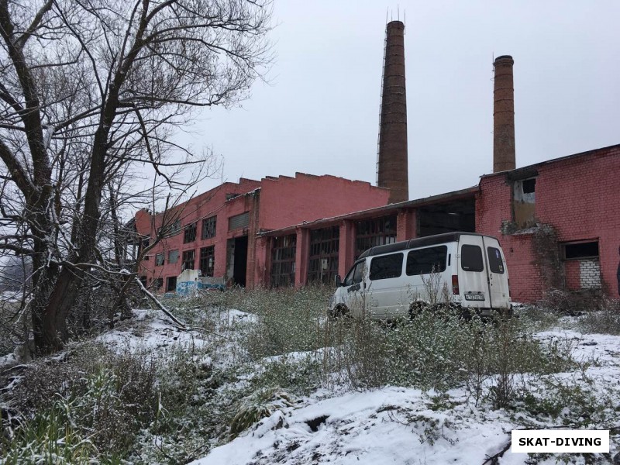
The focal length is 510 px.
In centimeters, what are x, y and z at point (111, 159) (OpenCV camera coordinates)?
(-433, -160, 1109)

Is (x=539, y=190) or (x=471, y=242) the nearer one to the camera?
(x=471, y=242)

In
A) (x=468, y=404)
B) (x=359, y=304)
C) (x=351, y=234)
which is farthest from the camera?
(x=351, y=234)

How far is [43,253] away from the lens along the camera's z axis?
9.52 meters

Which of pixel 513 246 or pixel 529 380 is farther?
pixel 513 246

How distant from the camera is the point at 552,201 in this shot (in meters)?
15.3

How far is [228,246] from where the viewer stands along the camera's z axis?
1208 inches

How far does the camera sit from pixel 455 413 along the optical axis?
4543mm

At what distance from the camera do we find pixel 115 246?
38.0 feet

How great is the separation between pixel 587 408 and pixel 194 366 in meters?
5.51

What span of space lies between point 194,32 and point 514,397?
945 cm

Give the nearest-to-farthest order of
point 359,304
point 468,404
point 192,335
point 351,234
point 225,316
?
point 468,404, point 359,304, point 192,335, point 225,316, point 351,234

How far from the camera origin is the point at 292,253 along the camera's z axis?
2627cm

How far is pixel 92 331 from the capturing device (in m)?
11.4

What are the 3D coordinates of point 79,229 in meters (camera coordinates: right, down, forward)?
(-4.66, -0.07, 10.29)

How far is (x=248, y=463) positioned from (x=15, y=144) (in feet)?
26.8

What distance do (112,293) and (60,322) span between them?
7.04 ft

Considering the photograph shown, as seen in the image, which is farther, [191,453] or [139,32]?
[139,32]

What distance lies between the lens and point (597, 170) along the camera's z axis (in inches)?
566

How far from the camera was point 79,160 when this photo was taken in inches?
440

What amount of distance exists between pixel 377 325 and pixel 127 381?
3441 mm

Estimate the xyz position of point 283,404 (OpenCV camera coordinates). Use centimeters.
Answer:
(-31, 197, 585)

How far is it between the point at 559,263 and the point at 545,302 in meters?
1.27
